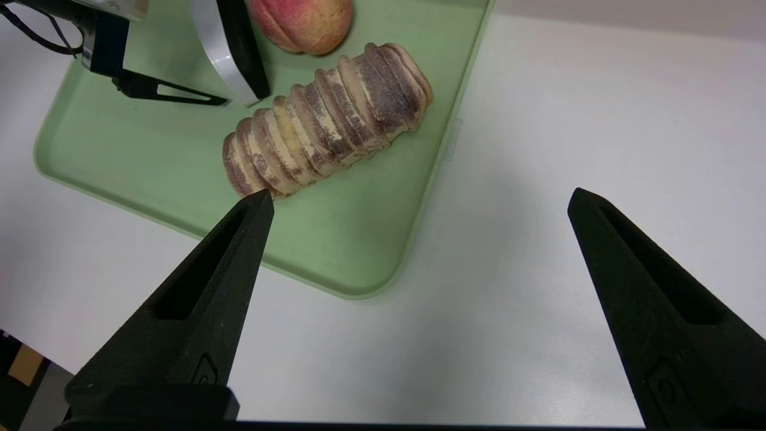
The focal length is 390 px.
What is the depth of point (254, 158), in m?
0.26
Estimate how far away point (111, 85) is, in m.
0.37
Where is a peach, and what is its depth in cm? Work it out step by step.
Position in the image: (304, 24)
Edges: (260, 27), (348, 27)
Apparent size = 348 − 260 = 88 px
Actual size ≈ 6.3 cm
Distance = focal length × actual size ÷ apparent size = 390 × 6.3 ÷ 88 = 27.9 cm
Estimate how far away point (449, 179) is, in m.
0.26
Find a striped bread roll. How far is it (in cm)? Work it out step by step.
Position in the image: (342, 117)
Edges: (230, 181), (419, 69)
Apparent size = √((419 − 230)² + (181 − 69)²) = 220 px
Actual size ≈ 14.8 cm
Distance = focal length × actual size ÷ apparent size = 390 × 14.8 ÷ 220 = 26.2 cm
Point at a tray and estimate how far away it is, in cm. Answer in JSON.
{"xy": [131, 150], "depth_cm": 34.5}
